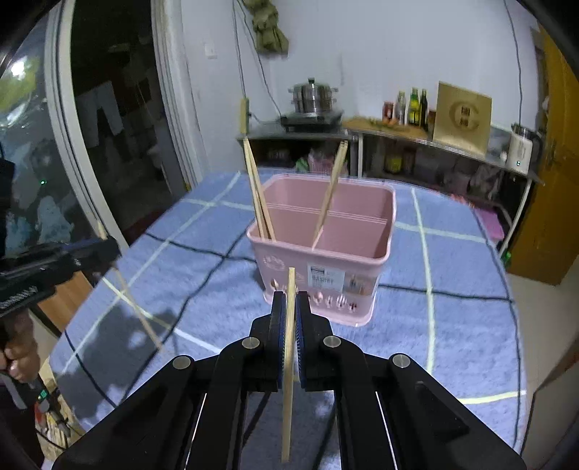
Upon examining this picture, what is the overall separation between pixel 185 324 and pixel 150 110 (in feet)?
10.234

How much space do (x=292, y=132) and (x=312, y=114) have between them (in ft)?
0.518

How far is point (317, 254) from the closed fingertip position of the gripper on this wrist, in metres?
0.083

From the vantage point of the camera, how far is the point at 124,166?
8.548ft

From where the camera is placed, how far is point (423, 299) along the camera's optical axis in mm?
260

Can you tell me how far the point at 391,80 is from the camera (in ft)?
3.376

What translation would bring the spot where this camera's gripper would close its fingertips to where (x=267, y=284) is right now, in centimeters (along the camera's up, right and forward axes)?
(-1.6, -2.7, 15.0)

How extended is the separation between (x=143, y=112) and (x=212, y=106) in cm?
217.0

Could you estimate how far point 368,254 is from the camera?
24.0 cm

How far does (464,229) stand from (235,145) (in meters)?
1.303

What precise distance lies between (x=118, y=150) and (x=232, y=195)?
10.817 feet

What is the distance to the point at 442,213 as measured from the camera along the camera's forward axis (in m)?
0.404

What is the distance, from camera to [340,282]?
219mm

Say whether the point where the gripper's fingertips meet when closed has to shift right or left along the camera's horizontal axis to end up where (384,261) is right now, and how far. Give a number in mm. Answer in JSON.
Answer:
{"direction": "right", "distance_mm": 85}

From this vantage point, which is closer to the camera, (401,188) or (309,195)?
(309,195)

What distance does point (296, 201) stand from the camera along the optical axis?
28.6cm

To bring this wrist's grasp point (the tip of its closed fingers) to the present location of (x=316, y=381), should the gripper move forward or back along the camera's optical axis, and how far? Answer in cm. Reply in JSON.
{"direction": "back", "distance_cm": 6.4}

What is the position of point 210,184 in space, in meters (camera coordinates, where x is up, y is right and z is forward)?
(0.173, -0.232, 0.623)

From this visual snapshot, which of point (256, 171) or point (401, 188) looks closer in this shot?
point (256, 171)

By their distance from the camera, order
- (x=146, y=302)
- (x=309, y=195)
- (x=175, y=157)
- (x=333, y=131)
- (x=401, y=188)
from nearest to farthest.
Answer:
(x=309, y=195) → (x=146, y=302) → (x=401, y=188) → (x=333, y=131) → (x=175, y=157)

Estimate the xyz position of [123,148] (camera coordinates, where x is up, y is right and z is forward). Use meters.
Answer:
(1.438, -2.498, 2.459)

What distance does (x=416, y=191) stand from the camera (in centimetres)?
47.1

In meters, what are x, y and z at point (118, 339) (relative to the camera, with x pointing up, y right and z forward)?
(-0.153, -0.267, 0.250)

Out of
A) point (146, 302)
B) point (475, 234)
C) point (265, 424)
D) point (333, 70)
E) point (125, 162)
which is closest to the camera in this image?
point (265, 424)

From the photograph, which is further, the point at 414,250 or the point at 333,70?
the point at 333,70

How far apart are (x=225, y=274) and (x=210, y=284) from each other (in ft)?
0.096

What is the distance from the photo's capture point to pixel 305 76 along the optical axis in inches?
49.90
